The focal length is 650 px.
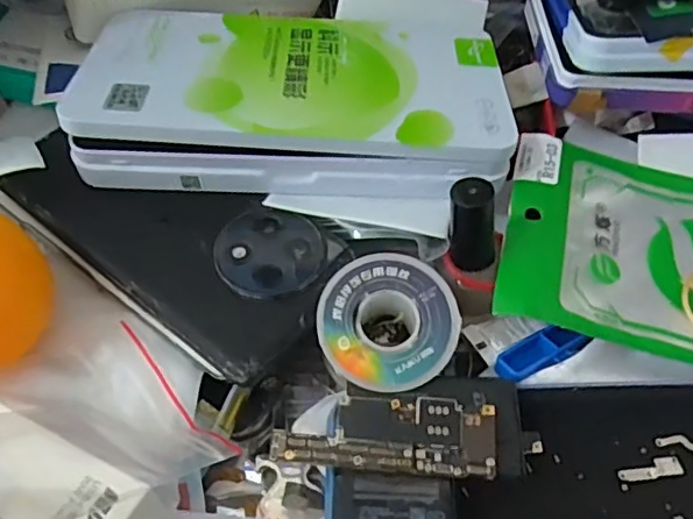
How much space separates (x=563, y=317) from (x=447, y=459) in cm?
7.3

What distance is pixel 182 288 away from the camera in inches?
10.14

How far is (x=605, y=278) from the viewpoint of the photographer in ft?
0.874

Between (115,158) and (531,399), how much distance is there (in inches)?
7.67

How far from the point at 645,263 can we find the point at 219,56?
212 millimetres

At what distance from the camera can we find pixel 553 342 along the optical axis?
267 mm

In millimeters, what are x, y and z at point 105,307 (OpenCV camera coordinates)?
(-103, 21, 279)

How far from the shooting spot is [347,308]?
0.828 feet

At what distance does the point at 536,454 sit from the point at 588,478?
2.0 centimetres

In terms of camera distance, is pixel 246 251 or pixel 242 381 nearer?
pixel 242 381

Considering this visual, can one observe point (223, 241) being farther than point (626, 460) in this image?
Yes

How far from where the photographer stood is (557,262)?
0.870 feet

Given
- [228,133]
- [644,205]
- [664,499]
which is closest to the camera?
[664,499]

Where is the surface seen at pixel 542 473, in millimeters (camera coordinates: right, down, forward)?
(71, 78, 236)

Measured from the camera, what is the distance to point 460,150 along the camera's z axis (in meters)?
0.267

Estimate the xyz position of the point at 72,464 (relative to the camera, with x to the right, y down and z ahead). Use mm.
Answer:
(-87, 65, 207)

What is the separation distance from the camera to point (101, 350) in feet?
0.859

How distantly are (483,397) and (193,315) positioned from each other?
0.114 meters

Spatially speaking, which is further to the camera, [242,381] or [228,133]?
[228,133]

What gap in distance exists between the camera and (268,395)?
27.6 cm

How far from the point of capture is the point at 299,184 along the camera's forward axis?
280 mm

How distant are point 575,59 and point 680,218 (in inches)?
3.37

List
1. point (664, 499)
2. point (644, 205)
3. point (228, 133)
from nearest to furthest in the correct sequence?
point (664, 499) → point (228, 133) → point (644, 205)
